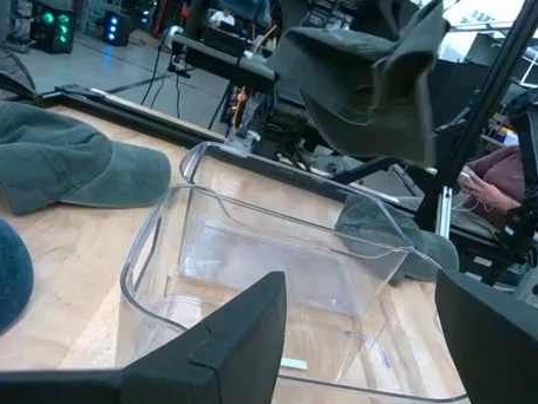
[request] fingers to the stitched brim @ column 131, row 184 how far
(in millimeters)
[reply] approx. 426 mm
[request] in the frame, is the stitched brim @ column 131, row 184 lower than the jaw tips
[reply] no
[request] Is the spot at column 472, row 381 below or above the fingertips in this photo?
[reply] below
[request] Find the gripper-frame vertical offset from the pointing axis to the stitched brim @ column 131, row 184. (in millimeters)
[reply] 65 mm down
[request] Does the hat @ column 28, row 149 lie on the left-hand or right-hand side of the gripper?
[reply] left
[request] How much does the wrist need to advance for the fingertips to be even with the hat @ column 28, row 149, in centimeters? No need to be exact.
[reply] approx. 27 cm
